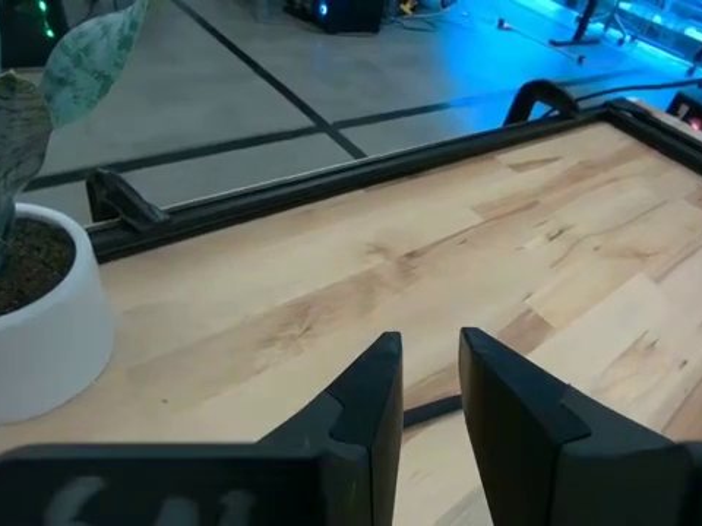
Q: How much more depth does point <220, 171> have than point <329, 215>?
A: 1.45 meters
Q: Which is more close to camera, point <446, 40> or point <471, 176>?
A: point <471, 176>
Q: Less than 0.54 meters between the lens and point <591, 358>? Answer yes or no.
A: yes
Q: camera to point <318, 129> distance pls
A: 2.27 meters
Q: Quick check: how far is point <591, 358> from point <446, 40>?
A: 3.81 meters
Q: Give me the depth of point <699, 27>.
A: 3.93 meters
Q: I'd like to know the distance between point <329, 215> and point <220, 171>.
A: 1.56 meters
